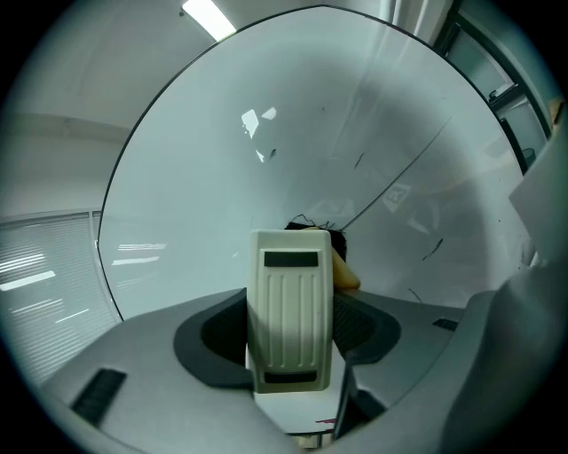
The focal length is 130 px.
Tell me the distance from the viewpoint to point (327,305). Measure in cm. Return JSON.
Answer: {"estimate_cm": 9.5}
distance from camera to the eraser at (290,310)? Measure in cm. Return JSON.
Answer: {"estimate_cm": 9.2}
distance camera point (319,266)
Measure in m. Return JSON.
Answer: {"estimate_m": 0.103}
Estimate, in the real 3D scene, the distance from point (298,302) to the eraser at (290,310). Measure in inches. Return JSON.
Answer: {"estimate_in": 0.3}
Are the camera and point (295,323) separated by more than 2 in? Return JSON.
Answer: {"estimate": true}
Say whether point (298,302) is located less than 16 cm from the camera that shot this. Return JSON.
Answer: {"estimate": true}
